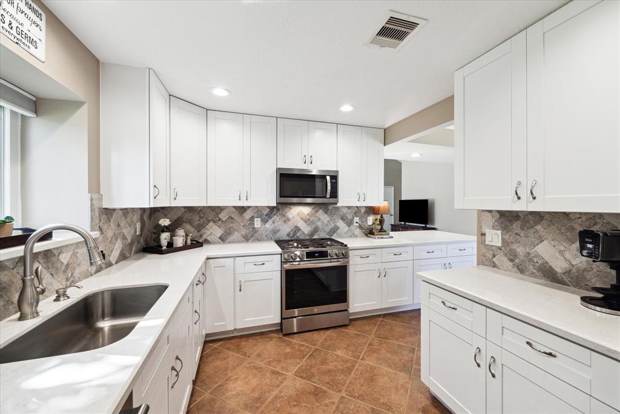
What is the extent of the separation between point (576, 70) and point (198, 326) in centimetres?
289

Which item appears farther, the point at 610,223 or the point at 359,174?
the point at 359,174

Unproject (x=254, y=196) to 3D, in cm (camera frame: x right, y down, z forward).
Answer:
(-66, -12, 304)

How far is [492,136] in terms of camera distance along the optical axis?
167cm

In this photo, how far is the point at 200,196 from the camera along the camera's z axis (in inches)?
110

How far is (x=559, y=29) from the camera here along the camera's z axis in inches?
51.9

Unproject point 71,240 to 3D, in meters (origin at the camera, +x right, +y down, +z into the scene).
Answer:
(-1.33, 0.19, 1.42)

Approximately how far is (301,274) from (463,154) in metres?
1.86

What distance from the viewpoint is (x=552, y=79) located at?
1.35 meters

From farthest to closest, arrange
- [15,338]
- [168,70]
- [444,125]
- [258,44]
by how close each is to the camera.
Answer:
[444,125]
[168,70]
[258,44]
[15,338]

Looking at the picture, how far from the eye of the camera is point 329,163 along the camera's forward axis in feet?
10.8

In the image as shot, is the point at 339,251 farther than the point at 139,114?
Yes

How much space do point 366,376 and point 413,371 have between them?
0.41 m

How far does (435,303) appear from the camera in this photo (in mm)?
1724

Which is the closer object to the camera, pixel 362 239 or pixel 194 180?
pixel 194 180

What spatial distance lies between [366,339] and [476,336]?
142cm

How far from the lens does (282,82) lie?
218cm

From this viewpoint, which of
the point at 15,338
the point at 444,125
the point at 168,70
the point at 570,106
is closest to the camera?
the point at 15,338

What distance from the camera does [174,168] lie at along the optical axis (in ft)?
8.10

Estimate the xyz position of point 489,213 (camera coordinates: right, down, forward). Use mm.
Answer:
(1433, 48, 2041)

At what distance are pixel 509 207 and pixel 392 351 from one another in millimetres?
1675

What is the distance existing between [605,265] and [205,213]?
3.34 metres

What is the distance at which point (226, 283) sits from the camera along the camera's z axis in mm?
2574
